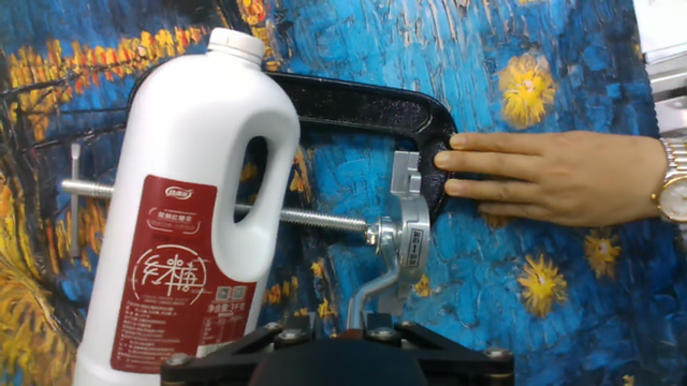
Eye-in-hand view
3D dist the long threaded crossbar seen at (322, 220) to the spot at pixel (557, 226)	22.8 centimetres
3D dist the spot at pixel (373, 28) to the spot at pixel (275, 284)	24.8 centimetres
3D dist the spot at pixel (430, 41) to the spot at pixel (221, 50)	19.7 centimetres
